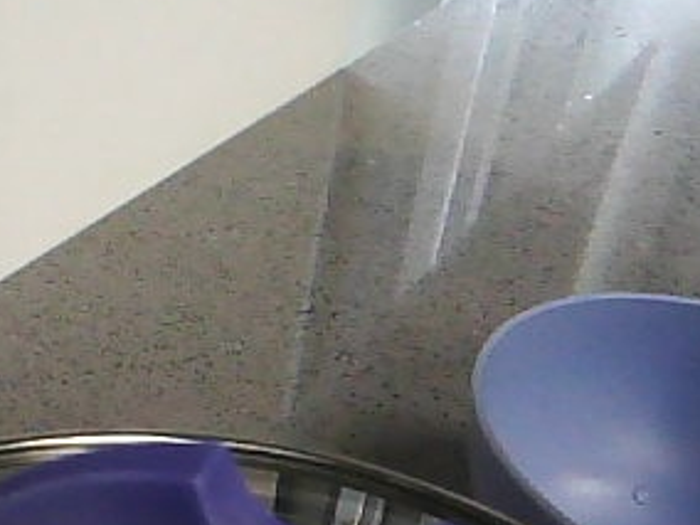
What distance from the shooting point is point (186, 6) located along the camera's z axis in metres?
0.524

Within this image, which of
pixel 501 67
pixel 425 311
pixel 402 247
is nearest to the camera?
pixel 425 311

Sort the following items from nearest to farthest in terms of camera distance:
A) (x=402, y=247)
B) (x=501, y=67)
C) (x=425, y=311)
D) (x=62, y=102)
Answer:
1. (x=62, y=102)
2. (x=425, y=311)
3. (x=402, y=247)
4. (x=501, y=67)

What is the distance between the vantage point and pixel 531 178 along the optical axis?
64.3cm

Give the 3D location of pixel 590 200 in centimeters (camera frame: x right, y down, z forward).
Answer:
(12.0, -3.1, 63.3)

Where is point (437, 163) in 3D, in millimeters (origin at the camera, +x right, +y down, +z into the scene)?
(45, -51, 638)

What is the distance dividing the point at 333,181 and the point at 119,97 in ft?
0.442

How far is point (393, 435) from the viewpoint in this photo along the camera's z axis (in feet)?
1.451

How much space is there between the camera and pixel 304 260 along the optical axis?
53.5 centimetres

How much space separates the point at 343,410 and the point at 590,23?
0.489 metres

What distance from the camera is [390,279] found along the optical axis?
53.5 centimetres

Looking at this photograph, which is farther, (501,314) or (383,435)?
(501,314)

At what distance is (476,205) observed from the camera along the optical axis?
606mm

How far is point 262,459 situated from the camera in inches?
7.57

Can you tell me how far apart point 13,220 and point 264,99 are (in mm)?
198

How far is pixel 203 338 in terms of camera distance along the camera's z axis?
472 millimetres

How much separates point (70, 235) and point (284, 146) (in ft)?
0.493

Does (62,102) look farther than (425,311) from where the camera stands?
No

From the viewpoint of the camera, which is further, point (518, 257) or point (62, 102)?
point (518, 257)

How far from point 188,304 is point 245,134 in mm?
162

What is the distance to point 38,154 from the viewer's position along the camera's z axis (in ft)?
1.531

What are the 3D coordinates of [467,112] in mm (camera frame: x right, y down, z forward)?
(65, -85, 702)
